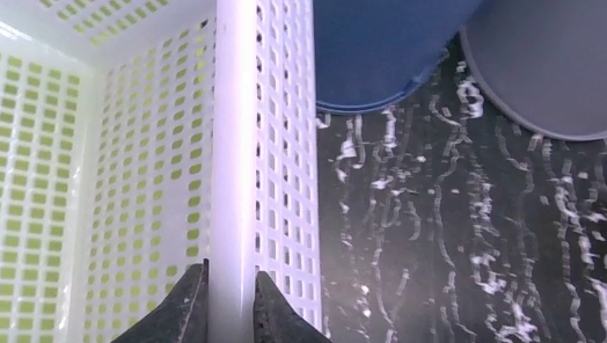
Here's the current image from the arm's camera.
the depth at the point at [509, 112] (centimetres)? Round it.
59 centimetres from the camera.
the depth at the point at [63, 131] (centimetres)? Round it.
28 centimetres from the camera.
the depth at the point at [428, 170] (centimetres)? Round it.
55 centimetres from the camera.
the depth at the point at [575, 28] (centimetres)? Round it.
49 centimetres from the camera.
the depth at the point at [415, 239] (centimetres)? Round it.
52 centimetres from the camera.
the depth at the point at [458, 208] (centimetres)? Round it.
54 centimetres from the camera.
